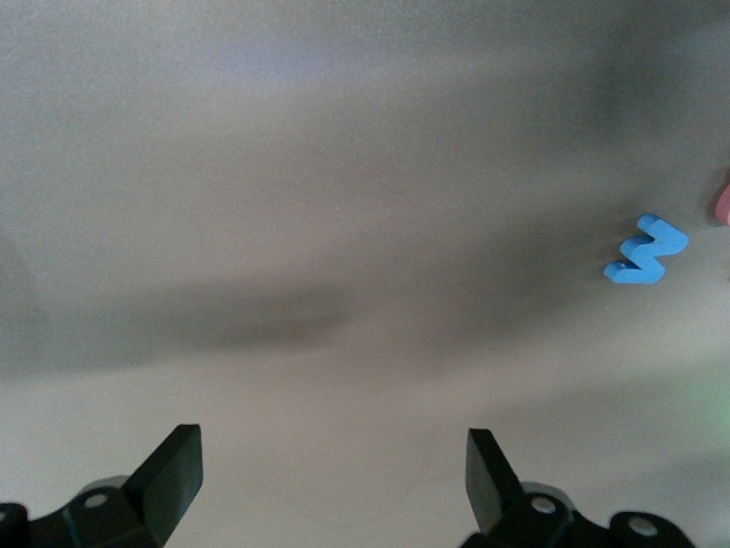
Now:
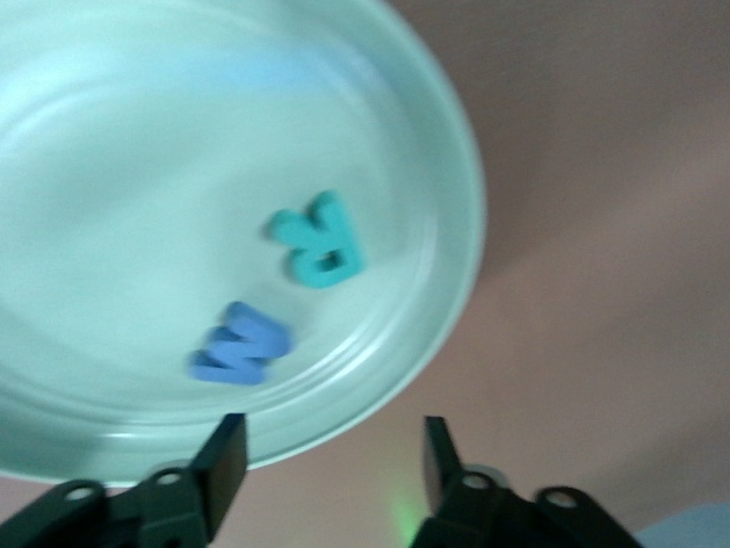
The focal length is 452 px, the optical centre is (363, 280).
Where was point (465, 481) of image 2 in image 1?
on the gripper
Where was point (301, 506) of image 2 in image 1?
out of view
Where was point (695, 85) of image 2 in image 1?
[199, 326]
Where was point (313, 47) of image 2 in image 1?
out of view
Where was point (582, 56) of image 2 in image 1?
[58, 281]
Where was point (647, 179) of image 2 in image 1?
[177, 386]
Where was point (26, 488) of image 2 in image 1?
out of view
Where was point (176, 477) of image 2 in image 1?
on the gripper
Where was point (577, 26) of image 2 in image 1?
[43, 259]
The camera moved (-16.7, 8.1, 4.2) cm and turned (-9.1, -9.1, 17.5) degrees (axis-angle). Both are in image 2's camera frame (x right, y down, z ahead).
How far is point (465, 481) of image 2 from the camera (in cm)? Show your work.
In image 1: it moves with the camera, so can't triangulate
Estimated depth ~ 11.4 cm
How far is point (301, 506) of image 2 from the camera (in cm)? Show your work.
In image 1: out of view, so can't triangulate
Estimated depth ~ 29.1 cm
